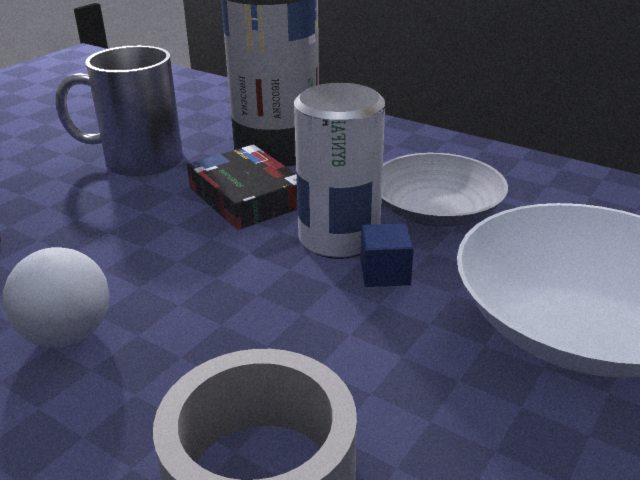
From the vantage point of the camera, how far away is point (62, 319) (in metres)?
0.426

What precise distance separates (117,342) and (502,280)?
0.884ft

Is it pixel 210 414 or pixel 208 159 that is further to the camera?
pixel 208 159

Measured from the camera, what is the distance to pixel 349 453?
0.328 meters

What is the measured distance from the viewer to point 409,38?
3.228ft

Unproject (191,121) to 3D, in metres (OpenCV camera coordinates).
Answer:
(-0.144, -0.133, 0.780)

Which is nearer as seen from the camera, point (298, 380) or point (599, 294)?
point (298, 380)

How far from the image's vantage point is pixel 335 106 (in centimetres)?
48.7

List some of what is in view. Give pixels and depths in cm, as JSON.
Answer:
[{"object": "mug", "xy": [129, 109], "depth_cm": 63.2}, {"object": "bowl", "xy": [441, 188], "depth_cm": 63.0}]

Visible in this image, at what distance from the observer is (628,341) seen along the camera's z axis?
0.452 m

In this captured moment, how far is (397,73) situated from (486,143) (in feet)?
1.109

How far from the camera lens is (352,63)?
3.469 feet

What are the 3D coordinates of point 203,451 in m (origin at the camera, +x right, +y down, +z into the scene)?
(-0.064, 0.117, 0.384)

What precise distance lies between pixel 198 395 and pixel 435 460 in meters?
0.133

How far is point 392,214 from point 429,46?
45.5 centimetres

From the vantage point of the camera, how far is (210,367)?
14.67 inches

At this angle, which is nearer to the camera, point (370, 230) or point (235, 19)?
point (370, 230)

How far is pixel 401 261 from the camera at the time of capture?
19.70 inches
